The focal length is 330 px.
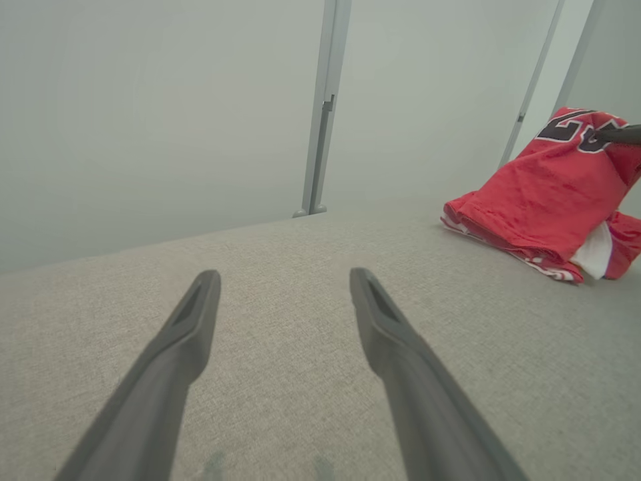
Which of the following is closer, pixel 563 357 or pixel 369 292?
pixel 369 292

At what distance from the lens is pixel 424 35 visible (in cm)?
80.0

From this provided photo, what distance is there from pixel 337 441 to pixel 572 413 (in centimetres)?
15.2

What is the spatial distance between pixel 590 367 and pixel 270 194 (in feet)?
2.056

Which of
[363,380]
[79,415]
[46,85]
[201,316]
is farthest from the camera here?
[46,85]

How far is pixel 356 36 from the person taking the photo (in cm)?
70.1

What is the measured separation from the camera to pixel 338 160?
82.7 centimetres

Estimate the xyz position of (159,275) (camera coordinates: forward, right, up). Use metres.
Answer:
(0.264, -0.136, -0.030)

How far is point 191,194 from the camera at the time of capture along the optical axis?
0.634 m

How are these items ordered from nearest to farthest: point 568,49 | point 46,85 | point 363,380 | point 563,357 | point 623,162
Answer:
point 363,380 → point 563,357 → point 623,162 → point 46,85 → point 568,49

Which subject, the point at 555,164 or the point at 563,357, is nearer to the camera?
the point at 563,357

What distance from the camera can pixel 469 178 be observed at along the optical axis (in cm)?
116.2

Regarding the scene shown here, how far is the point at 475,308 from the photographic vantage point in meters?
0.284

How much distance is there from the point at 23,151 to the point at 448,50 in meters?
0.935

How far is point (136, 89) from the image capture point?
50.7 centimetres

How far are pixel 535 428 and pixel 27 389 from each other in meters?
0.279

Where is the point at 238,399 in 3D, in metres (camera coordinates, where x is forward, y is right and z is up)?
(0.169, -0.044, -0.086)

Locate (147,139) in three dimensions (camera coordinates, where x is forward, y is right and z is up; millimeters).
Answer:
(545, -298, 175)

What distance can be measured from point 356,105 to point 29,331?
0.752 meters

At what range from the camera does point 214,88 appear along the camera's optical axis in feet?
1.907

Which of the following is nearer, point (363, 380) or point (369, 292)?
point (369, 292)

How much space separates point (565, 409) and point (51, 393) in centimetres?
29.6

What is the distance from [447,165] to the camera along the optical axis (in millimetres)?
1066
